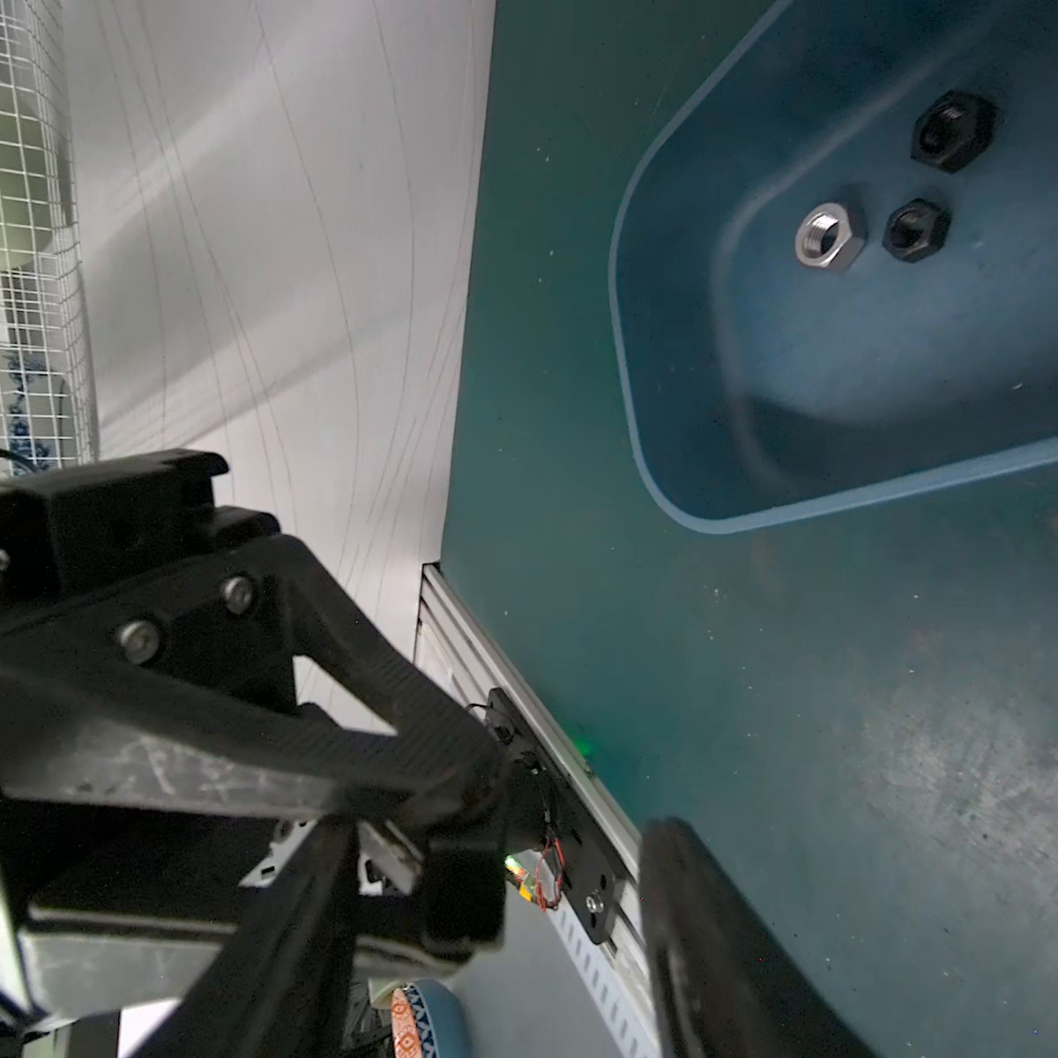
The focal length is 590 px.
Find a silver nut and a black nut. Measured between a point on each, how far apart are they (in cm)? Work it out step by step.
Silver nut: at (829, 233), depth ≈ 25.2 cm
Black nut: at (952, 130), depth ≈ 21.0 cm
Gap across the image ≈ 2.5 cm
Depth gap = 25.2 - 21.0 = 4.2 cm
Total distance = √(gap across the image² + depth gap²) = √(2.5² + 4.2²) = 4.9 cm
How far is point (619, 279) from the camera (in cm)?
28.3
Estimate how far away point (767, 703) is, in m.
0.291
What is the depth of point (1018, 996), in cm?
20.4
